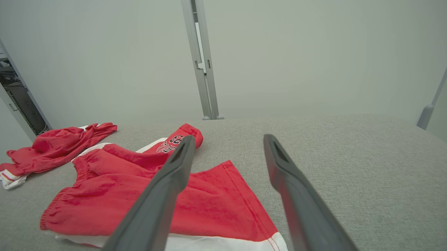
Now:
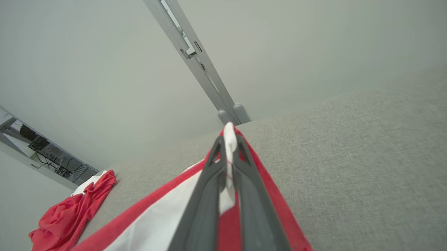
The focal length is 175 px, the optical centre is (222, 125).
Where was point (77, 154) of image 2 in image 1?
[50, 116]
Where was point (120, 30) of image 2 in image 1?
[157, 30]
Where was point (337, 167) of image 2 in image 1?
[279, 137]
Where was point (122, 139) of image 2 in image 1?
[107, 115]
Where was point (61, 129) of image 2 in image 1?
[50, 87]
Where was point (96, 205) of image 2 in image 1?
[97, 139]
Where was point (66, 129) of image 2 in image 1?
[55, 88]
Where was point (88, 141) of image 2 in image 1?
[71, 106]
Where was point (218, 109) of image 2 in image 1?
[204, 114]
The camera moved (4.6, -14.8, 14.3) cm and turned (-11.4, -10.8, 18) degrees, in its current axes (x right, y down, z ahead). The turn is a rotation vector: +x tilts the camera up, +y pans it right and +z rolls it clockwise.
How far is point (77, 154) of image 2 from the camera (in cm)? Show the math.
Match in image 1: (50, 116)
Lens distortion: too large to triangulate
Depth ≈ 100.3 cm
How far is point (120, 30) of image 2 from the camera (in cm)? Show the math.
Match in image 1: (157, 30)
Lens distortion: small
Corrected for the turn = (157, 30) rotated by (11.4, 10.8, -18) degrees = (154, 11)
Disparity in x = 154 - 120 = 34 px
Pixels from centre = 154 - 222 = -68 px
Depth = (focal length * move right - pixels from centre * move ahead) / disparity = (175 * 4.6 - (-68) * 14.3) / 34 = (805 - (-972.4)) / 34 = 1777.4 / 34 = 52.3 cm
